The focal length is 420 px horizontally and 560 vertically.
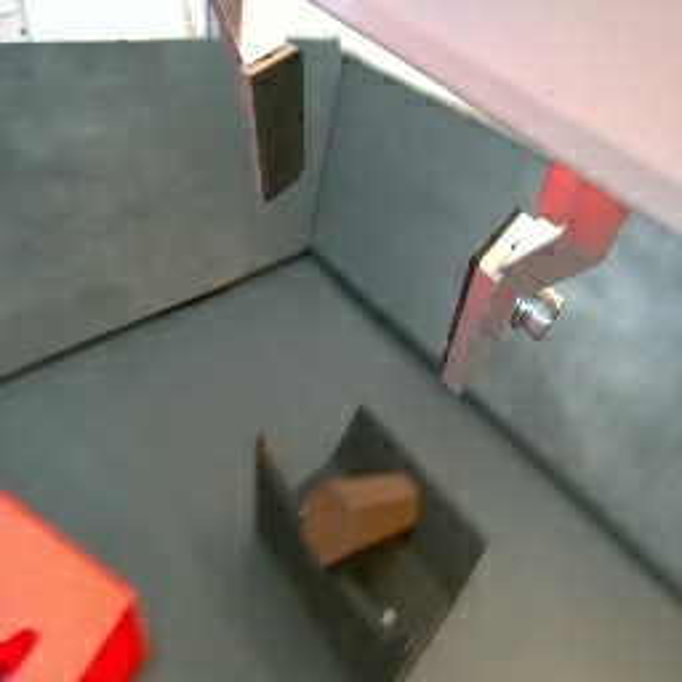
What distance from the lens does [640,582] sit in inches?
12.43

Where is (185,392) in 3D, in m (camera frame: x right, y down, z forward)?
(-0.130, 0.032, 0.367)

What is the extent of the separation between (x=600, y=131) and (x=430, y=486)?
0.849 ft

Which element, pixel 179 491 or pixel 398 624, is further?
pixel 179 491

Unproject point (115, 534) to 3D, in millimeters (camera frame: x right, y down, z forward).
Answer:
(-148, 97, 281)

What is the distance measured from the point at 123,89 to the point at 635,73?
0.460 m

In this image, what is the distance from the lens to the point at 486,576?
0.300 meters

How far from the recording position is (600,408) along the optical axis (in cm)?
35.6

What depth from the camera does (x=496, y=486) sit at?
13.87 inches

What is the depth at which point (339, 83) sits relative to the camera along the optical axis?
57.5 cm

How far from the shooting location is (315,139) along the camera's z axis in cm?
54.5

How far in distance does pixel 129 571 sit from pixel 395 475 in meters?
0.183

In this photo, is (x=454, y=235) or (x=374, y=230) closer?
(x=454, y=235)

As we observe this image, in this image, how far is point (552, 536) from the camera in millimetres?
329

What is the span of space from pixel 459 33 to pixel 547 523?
1.117 ft

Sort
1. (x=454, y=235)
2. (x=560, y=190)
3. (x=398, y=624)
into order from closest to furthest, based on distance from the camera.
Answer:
(x=560, y=190), (x=398, y=624), (x=454, y=235)

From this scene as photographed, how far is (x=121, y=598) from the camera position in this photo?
0.690ft

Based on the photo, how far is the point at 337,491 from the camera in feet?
0.721

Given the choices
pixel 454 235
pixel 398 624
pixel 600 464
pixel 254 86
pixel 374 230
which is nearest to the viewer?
pixel 254 86

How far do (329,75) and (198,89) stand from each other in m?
0.191

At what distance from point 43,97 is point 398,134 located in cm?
37.0

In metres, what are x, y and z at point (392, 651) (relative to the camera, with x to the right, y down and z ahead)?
(0.029, 0.112, 0.201)
